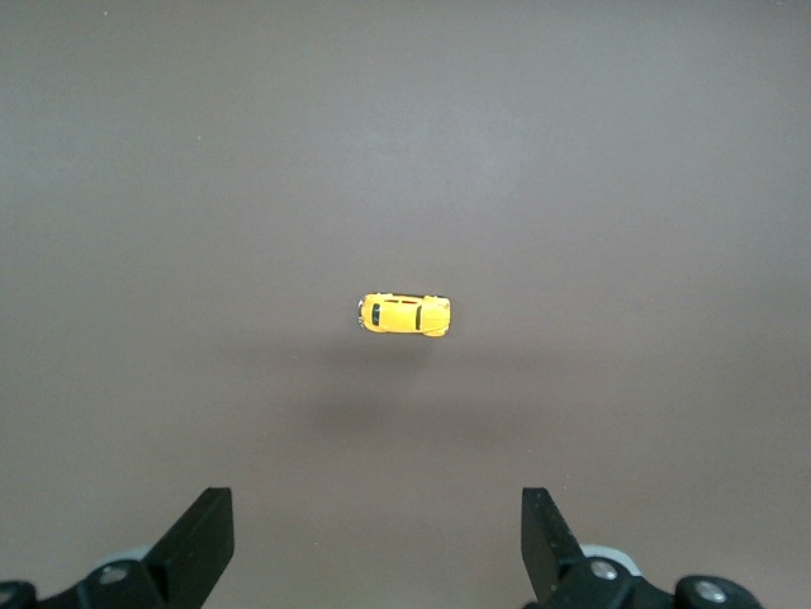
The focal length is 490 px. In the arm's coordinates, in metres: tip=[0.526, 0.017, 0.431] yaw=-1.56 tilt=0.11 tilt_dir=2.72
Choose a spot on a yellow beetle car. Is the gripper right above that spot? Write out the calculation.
Yellow beetle car: at (403, 314)
Spot straight below the gripper: (417, 293)
Offset right in the image ≈ -0.015 m
Offset up in the image ≈ -0.019 m
Image right, in the arm's axes = (cos(yaw), sin(yaw)) = (cos(-1.56), sin(-1.56)) = (0.011, -1.000)
Image up, in the arm's axes = (-sin(yaw), cos(yaw)) = (1.000, 0.011)
Move = offset right × image right + offset up × image up = -0.015 × (0.011, -1.000) + (-0.019) × (1.000, 0.011) = (-0.019, 0.015) m
Goal = tip + move = (0.526, 0.017) + (-0.019, 0.015) = (0.507, 0.032) m
Length of the move = √((-0.019)² + 0.015²) = 0.024 m
Lined up (within 0.02 m)? 0.024 ≥ 0.02, so no
